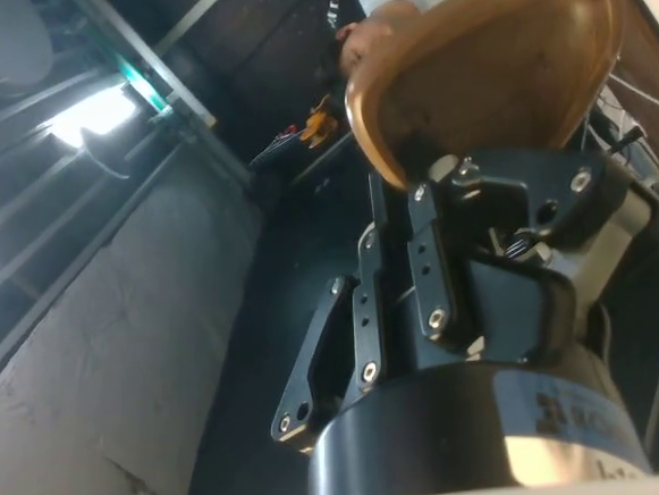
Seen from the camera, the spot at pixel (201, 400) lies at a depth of 10.1 feet.
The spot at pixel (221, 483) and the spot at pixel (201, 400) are 1.8 feet apart.
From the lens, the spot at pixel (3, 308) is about 8.4 feet away.
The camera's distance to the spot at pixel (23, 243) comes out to 9.3 feet.
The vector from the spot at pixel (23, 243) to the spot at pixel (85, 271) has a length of 0.9 feet.
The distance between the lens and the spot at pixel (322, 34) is 15.0 feet.
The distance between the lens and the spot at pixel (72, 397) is 8.2 feet.
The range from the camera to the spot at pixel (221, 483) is 8.5 feet.
